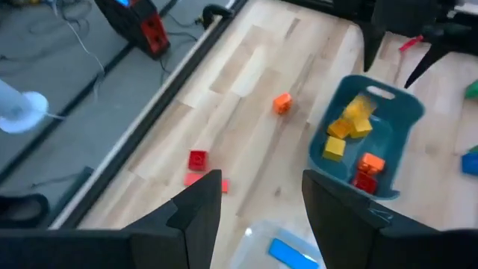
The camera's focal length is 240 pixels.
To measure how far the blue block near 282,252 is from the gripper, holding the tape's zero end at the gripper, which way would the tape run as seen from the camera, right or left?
right
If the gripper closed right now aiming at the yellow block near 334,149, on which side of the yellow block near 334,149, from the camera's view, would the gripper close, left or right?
left
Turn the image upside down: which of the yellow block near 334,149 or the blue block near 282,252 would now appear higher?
the blue block
